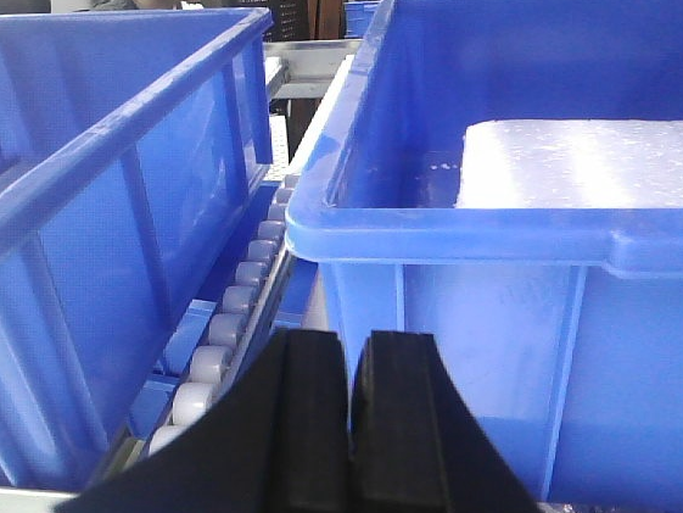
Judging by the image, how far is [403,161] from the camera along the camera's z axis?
2.080ft

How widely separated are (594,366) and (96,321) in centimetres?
25.2

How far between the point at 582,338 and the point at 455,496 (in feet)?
0.625

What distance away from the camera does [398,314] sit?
250mm

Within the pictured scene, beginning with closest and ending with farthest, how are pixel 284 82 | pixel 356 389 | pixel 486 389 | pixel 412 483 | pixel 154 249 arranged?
1. pixel 412 483
2. pixel 356 389
3. pixel 486 389
4. pixel 154 249
5. pixel 284 82

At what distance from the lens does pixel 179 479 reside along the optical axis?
0.245ft

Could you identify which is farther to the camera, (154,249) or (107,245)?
(154,249)

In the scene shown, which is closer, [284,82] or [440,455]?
[440,455]

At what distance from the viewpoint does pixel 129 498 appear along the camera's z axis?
0.071 metres

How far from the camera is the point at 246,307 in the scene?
473 millimetres

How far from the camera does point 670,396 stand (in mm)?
263

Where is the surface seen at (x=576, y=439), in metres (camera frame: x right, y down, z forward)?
(0.108, 0.084, 0.284)

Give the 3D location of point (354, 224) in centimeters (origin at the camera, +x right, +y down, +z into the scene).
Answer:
(0.5, -1.1, 21.7)

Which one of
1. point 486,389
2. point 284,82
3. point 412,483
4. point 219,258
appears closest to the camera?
point 412,483

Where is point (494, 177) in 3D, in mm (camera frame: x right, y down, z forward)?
(112, -58, 438)

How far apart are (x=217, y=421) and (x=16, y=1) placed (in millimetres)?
1769

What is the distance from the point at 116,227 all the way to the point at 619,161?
0.355m

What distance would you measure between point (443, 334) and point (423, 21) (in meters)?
0.441

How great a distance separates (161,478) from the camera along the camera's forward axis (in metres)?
0.075

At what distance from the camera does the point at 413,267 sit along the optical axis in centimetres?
23.5

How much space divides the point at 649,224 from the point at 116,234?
0.271 m

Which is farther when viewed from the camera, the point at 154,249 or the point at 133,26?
the point at 133,26

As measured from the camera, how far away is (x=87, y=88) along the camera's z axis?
0.612 m
